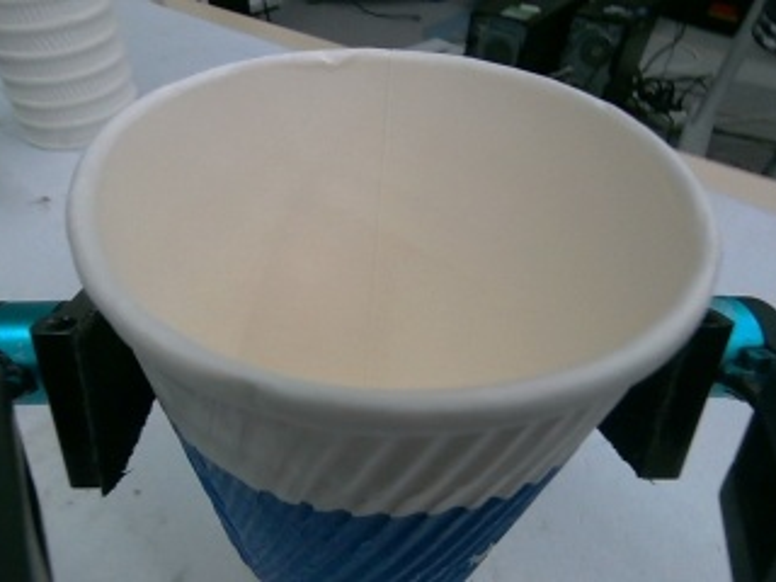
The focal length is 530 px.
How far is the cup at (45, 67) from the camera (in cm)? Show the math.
Actual span ≈ 7.1 cm
Edge pixels: (3, 80), (122, 45)
Span in pixels = √((122 − 3)² + (80 − 45)²) = 124 px
Depth = focal length × actual span ÷ span in pixels = 530 × 7.1 ÷ 124 = 30.3 cm
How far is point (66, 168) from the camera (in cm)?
31.8
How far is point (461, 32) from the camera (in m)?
2.177
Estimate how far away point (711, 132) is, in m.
1.506
